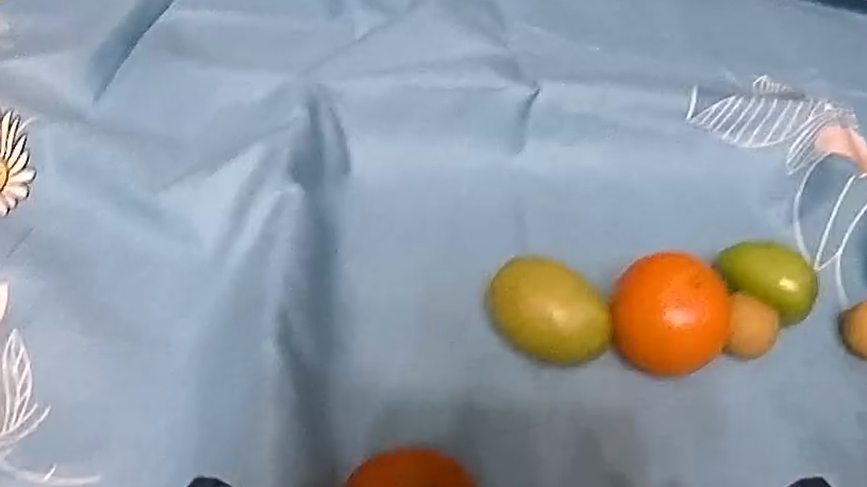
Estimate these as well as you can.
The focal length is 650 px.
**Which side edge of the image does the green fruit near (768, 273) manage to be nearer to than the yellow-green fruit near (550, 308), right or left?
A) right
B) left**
A)

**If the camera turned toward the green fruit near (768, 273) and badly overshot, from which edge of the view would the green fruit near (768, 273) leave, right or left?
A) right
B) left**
B)

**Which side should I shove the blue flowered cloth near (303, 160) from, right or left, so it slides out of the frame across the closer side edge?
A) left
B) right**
B)

